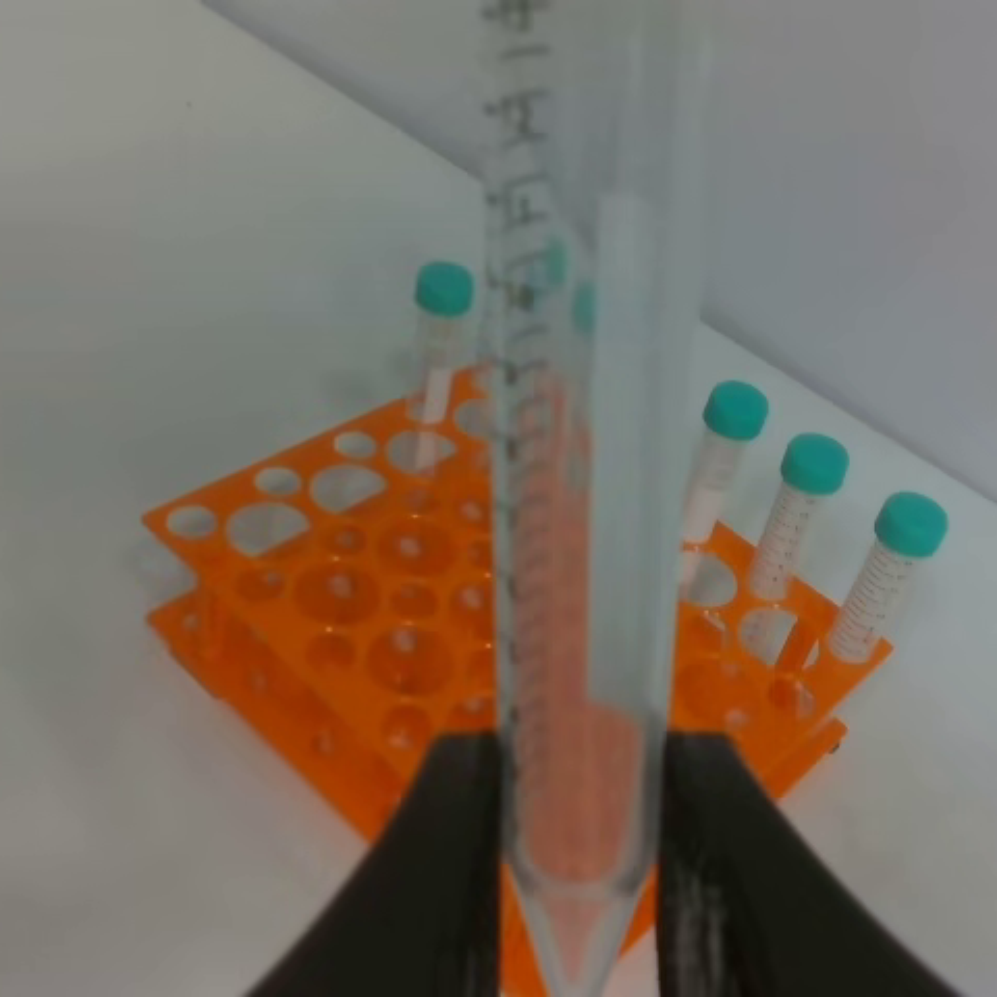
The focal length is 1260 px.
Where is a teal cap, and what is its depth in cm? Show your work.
Pixel: (910, 524)
Edge pixels: (881, 509), (941, 539)
Span in the image = √((941 − 881)² + (539 − 509)²) = 67 px
Actual span ≈ 2.0 cm
Depth = focal length × actual span ÷ span in the image = 1260 × 2.0 ÷ 67 = 37.6 cm
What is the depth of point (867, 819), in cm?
46.1
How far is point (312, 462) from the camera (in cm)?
46.1
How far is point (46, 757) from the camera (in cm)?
41.5
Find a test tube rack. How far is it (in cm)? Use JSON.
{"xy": [337, 611], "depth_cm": 41.5}
